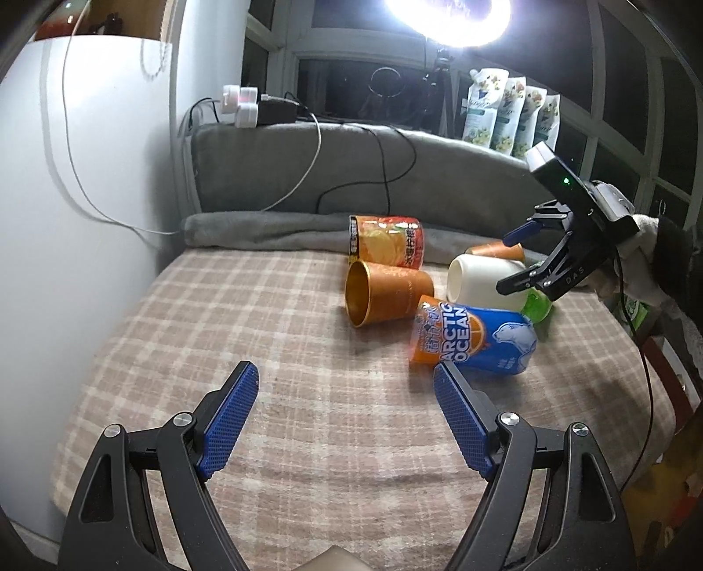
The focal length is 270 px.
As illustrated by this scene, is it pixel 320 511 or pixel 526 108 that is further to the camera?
pixel 526 108

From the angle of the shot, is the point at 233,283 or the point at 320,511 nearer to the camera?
the point at 320,511

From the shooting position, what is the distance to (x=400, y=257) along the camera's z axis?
13.17 inches

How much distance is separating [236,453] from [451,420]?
0.16m

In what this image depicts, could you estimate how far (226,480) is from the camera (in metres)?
0.15

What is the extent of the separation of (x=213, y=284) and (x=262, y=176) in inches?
7.89

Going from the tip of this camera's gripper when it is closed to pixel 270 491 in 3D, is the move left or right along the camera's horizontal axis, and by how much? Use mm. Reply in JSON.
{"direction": "left", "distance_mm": 53}

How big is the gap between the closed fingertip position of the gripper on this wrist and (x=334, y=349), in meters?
0.14

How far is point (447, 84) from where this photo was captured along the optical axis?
36.9 cm

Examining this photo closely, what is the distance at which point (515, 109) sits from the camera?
42.6 centimetres

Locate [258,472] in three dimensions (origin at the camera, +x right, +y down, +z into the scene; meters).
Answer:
(-0.064, 0.130, 0.157)

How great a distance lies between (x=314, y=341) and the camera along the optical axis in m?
0.27

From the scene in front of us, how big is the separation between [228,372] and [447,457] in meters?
0.21

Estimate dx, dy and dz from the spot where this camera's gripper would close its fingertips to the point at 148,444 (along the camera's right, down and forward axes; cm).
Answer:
(-6.3, 1.3, -7.2)

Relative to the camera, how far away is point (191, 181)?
0.40 m

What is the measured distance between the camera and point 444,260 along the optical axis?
42.0cm

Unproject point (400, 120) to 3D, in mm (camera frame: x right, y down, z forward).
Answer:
(235, -764, 1004)

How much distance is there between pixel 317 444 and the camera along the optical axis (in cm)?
18.3

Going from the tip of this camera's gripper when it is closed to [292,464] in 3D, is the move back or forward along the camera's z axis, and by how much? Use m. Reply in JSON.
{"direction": "forward", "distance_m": 0.036}

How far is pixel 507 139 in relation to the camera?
48.1 centimetres

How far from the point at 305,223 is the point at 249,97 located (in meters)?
0.24

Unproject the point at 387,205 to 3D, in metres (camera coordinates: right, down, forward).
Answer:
(0.067, -0.144, 0.426)

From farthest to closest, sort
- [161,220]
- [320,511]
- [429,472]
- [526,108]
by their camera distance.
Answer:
[526,108] → [161,220] → [429,472] → [320,511]

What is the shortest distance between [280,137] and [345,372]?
35.7 centimetres

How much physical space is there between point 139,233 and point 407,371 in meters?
0.44

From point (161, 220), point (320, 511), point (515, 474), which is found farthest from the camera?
point (161, 220)

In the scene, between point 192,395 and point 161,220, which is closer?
point 192,395
